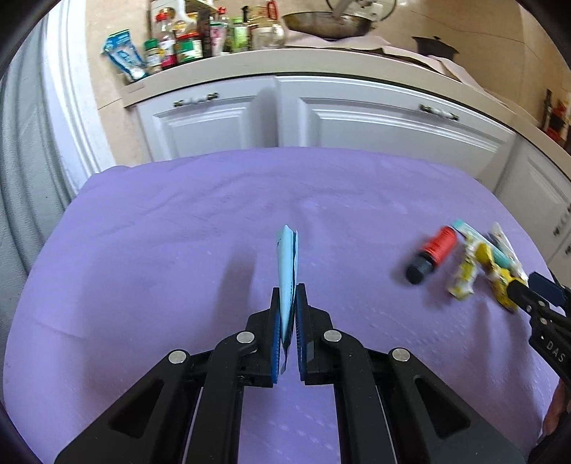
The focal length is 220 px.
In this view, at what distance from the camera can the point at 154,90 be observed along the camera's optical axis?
15.68 inches

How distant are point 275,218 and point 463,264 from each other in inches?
7.02

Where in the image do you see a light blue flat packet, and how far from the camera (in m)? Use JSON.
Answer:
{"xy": [286, 266], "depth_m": 0.116}

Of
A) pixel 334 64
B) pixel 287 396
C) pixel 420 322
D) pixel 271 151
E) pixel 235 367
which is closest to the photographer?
pixel 235 367

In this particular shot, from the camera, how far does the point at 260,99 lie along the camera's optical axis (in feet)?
1.469

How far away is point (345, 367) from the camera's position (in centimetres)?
5.9

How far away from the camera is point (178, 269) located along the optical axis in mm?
170

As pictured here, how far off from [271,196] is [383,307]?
0.157 meters

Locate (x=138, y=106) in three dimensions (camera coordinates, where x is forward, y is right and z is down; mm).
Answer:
(425, -397, -342)

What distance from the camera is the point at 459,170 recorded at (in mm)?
297

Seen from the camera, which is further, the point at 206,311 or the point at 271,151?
the point at 271,151

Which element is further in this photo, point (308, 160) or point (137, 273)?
point (308, 160)

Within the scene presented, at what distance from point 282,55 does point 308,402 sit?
550 mm

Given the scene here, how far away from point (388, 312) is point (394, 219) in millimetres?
106

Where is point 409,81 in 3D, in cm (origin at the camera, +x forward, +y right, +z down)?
(37.4, 29.3, -36.3)

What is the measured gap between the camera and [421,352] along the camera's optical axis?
11.3 cm

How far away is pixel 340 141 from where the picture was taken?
0.479 m

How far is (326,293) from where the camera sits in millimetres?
153
